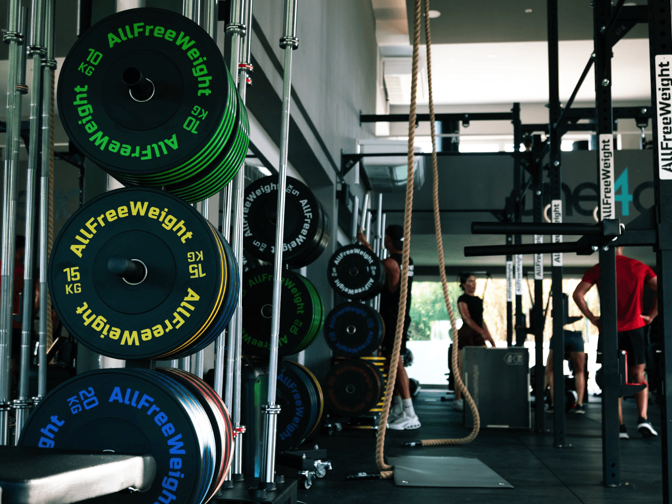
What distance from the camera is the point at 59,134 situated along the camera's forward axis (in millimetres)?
6364

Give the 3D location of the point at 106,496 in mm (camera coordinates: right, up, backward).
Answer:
(-459, -487, -1313)

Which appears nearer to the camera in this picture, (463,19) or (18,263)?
(18,263)

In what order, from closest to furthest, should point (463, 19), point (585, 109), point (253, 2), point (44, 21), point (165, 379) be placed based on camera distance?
point (165, 379)
point (44, 21)
point (253, 2)
point (585, 109)
point (463, 19)

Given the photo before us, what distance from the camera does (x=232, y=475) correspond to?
80.6 inches

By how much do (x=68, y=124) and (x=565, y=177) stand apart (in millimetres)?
6984

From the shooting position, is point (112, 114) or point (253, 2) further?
point (253, 2)

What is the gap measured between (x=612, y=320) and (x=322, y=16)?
2.99 meters

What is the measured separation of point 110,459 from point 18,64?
1.26m

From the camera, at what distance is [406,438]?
4027mm

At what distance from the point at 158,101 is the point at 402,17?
7981 millimetres

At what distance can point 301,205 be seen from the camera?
2.92m

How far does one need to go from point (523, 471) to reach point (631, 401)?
5.19 m

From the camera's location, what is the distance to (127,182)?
1.59 metres

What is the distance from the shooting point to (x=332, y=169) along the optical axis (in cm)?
516

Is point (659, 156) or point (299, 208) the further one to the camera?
point (299, 208)

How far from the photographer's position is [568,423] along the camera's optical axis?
4.95 m

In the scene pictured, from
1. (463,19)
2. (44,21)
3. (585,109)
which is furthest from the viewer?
(463,19)

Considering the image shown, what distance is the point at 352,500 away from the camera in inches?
90.8

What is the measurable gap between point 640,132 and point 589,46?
1.67 metres

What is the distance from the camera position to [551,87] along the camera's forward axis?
3753mm

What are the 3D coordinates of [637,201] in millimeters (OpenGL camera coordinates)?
(3403, 572, -7367)

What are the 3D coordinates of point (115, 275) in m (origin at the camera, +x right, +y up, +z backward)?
(-0.48, -0.05, -1.42)
